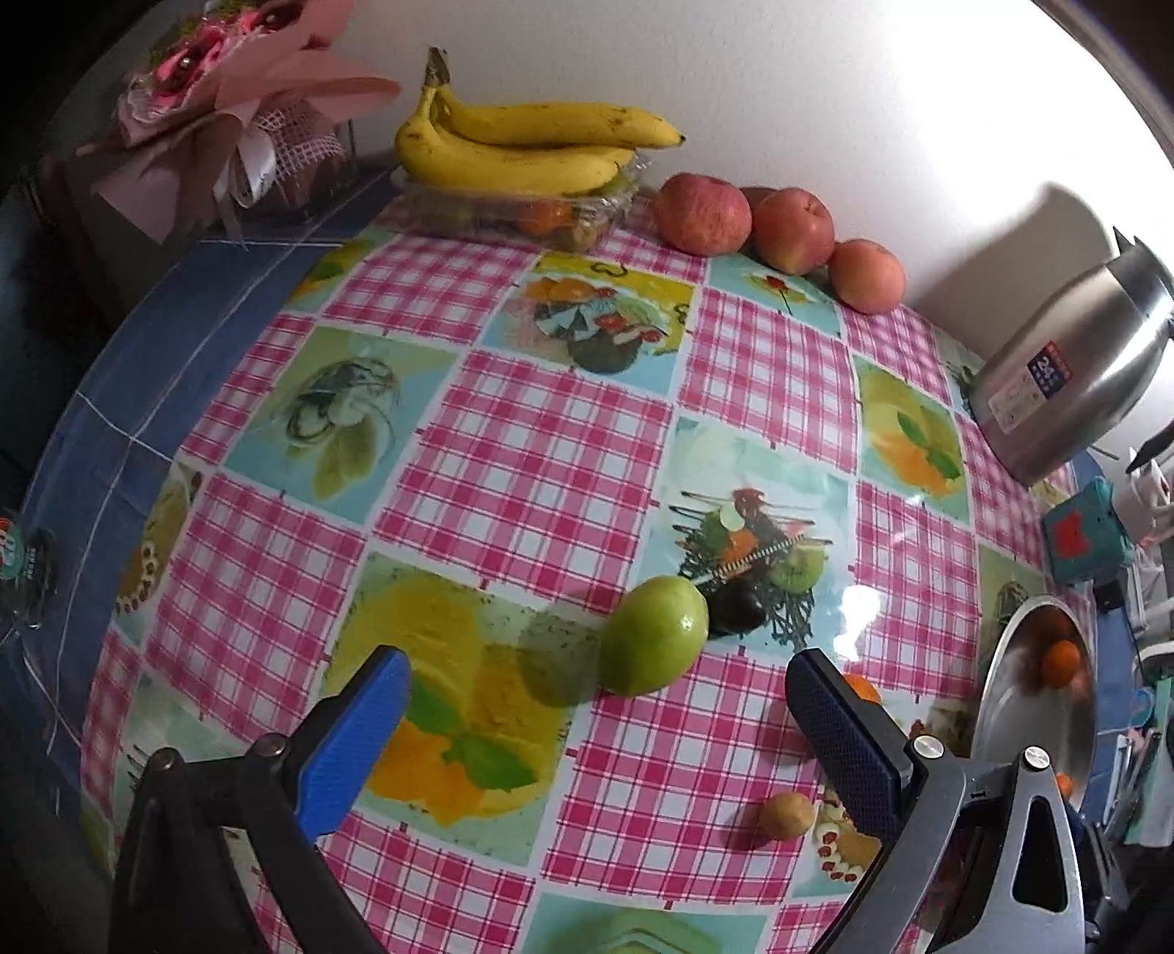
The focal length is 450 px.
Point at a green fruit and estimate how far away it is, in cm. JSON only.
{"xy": [658, 630], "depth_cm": 16.5}
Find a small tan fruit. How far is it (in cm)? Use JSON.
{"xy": [789, 813], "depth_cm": 15.2}
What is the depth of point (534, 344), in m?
0.25
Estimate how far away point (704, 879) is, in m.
0.15
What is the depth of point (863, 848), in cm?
16.1
